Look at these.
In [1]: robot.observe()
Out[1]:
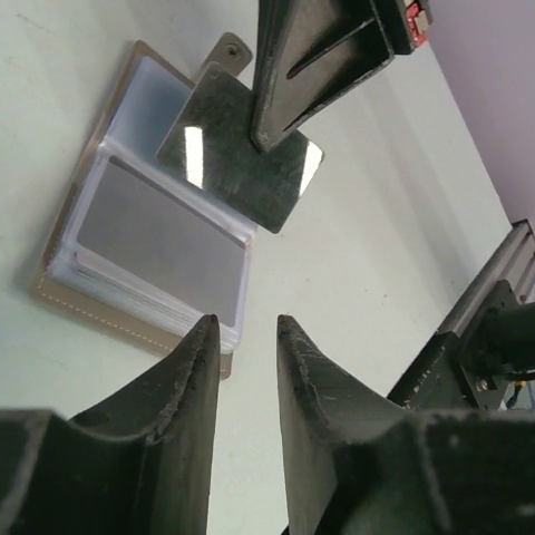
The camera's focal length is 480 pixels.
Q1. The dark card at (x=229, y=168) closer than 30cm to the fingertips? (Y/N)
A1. Y

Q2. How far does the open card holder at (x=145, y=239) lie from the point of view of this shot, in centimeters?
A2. Approx. 21.5cm

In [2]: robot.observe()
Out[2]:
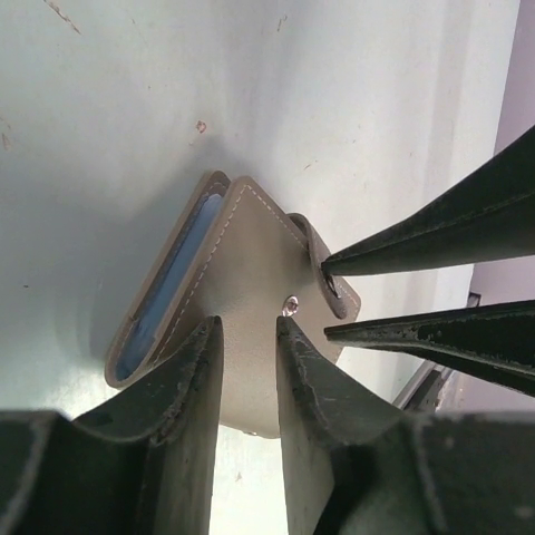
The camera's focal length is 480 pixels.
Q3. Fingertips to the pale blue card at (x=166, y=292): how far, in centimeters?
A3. Approx. 2.7cm

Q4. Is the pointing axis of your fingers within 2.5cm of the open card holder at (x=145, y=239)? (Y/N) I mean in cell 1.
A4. N

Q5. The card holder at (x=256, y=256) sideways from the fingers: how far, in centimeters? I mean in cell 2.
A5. 0.3cm to the right

